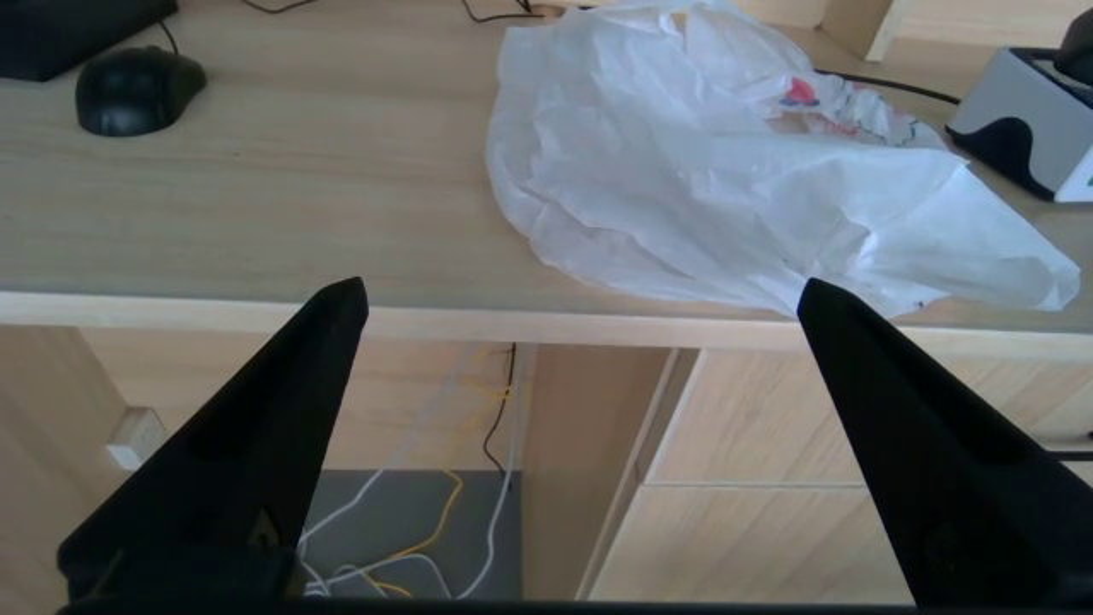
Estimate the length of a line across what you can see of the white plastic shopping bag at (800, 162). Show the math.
Real size ≈ 25.1 cm
Edge pixels: (490, 126), (982, 183)
Size in the image = √((982 - 490)² + (183 - 126)²) = 495 px
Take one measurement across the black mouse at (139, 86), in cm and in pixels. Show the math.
Real size ≈ 7.9 cm
Edge pixels: (79, 120), (190, 59)
Size in the image = √((190 - 79)² + (120 - 59)²) = 127 px
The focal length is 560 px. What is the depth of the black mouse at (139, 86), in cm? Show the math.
Depth = focal length × real size / size in the image = 560 × 7.9 / 127 = 34.8 cm
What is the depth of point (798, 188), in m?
0.211
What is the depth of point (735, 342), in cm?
29.1
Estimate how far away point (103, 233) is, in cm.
28.3
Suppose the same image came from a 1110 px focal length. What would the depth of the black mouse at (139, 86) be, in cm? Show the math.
Depth = focal length × real size / size in the image = 1110 × 7.9 / 127 = 69.0 cm
